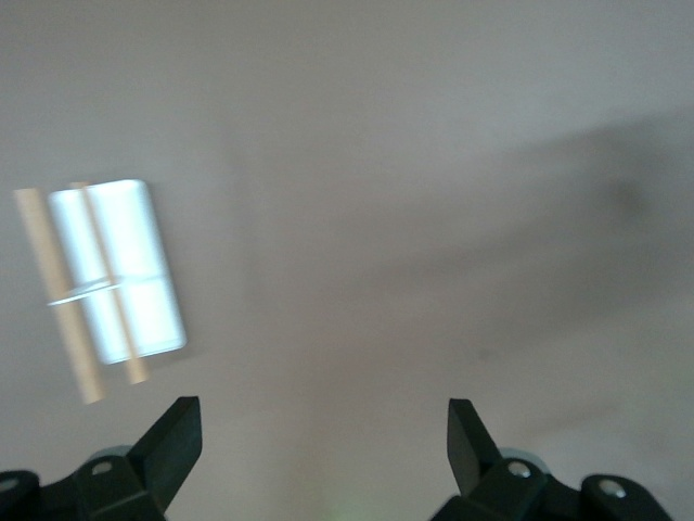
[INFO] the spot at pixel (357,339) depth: 0.64 m
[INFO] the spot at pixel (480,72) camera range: 0.61 m
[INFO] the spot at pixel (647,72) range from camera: 0.65 m
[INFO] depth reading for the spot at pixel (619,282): 0.70 m
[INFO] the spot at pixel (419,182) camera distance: 0.62 m
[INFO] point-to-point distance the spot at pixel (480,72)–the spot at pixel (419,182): 0.18 m
